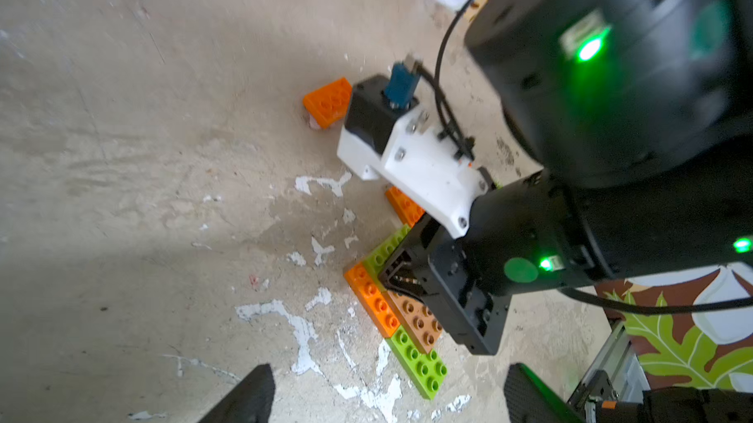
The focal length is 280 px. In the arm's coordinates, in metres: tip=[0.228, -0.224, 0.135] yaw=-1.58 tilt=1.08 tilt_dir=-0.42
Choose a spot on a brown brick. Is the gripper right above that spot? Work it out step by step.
Brown brick: pixel (415, 319)
Where the gripper would land: (279, 378)
Error right in the picture ≈ 0.102 m
Error up in the picture ≈ 0.043 m
Picture right, in the arm's axes = (cos(yaw), sin(yaw)) = (cos(-1.58), sin(-1.58)) = (-0.009, -1.000)
Picture up, in the arm's axes = (-sin(yaw), cos(yaw)) = (1.000, -0.009)
Move = error right * picture right + error up * picture up = 0.102 * (-0.009, -1.000) + 0.043 * (1.000, -0.009) = (0.042, -0.102) m
Goal = tip + move = (0.228, -0.224) + (0.042, -0.102) = (0.270, -0.326) m
Distance to move = sqrt(0.042^2 + (-0.102)^2) = 0.110 m
Lined up (within 0.02 m)? 0.110 >= 0.02, so no
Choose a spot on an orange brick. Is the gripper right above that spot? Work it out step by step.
Orange brick: pixel (373, 301)
Where the gripper would land: (279, 378)
Error right in the picture ≈ 0.066 m
Error up in the picture ≈ 0.055 m
Picture right, in the arm's axes = (cos(yaw), sin(yaw)) = (cos(-1.58), sin(-1.58)) = (-0.009, -1.000)
Picture up, in the arm's axes = (-sin(yaw), cos(yaw)) = (1.000, -0.009)
Move = error right * picture right + error up * picture up = 0.066 * (-0.009, -1.000) + 0.055 * (1.000, -0.009) = (0.054, -0.066) m
Goal = tip + move = (0.228, -0.224) + (0.054, -0.066) = (0.282, -0.290) m
Distance to move = sqrt(0.054^2 + (-0.066)^2) = 0.085 m
Lined up (within 0.02 m)? 0.085 >= 0.02, so no
